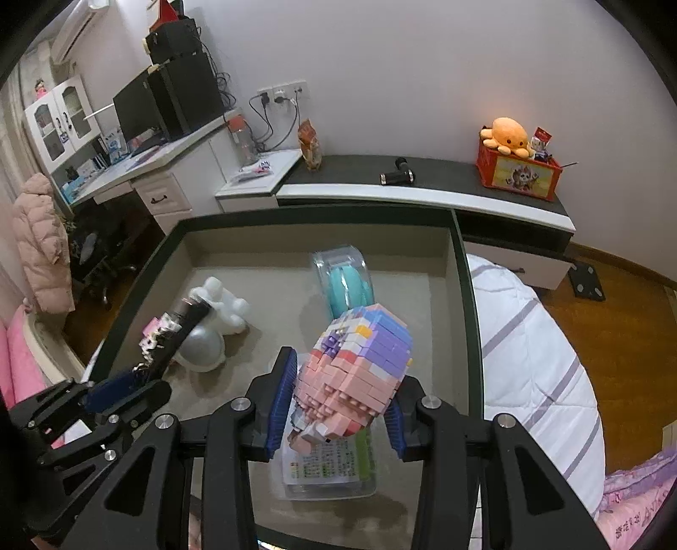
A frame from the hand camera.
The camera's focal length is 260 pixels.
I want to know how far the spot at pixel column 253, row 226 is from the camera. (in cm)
24.3 cm

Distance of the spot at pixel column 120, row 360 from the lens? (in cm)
17.6 cm

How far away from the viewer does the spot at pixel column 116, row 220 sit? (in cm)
129.2 cm

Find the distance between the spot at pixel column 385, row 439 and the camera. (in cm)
14.5 cm

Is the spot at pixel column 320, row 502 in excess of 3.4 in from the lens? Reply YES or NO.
YES

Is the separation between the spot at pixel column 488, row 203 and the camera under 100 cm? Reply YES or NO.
YES

